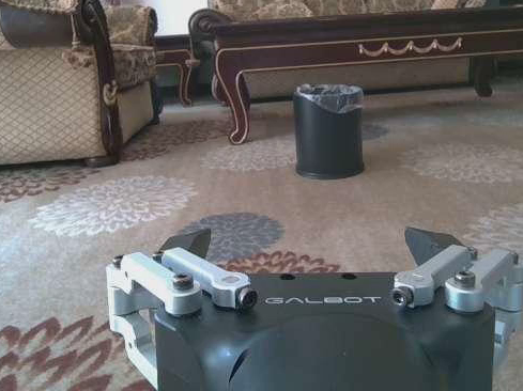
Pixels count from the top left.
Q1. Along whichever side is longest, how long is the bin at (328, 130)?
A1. 1.0 ft.

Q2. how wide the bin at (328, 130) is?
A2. 0.7 ft.

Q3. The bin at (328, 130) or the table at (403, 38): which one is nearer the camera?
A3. The bin.

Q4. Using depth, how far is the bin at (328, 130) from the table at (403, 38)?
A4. 2.5 ft.

